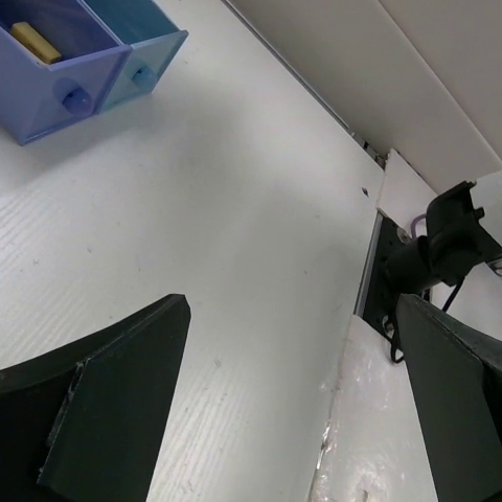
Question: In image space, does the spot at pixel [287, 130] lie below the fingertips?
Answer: No.

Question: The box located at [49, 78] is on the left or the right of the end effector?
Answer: Should be left.

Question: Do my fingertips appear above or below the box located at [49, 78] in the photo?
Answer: In the photo, the fingertips are below the box located at [49, 78].

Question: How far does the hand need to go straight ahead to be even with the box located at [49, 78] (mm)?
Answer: Around 158 millimetres forward.

